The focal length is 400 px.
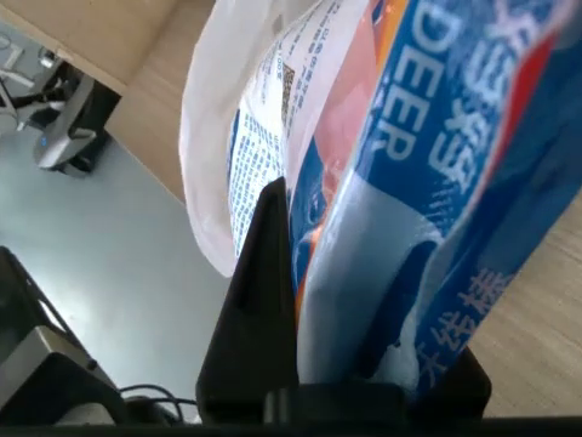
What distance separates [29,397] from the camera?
423mm

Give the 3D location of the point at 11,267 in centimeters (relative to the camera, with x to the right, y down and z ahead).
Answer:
(-38.3, 6.7, 52.5)

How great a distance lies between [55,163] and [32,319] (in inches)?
69.05

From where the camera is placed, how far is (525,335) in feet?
1.01

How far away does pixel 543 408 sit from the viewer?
29.0cm

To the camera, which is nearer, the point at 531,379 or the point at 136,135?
the point at 531,379

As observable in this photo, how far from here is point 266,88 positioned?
131mm

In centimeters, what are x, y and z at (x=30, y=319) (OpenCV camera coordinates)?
(-32.5, 12.6, 48.0)

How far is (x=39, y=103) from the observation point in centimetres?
185.5

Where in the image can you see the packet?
[438, 182]

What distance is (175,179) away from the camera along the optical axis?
0.54m

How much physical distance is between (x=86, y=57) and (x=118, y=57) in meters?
0.05

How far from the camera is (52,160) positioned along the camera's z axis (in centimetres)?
194.5

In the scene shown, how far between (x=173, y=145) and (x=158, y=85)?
0.454 ft

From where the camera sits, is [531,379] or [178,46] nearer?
[531,379]

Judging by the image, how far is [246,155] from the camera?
0.14 metres

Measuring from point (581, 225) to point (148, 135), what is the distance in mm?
552
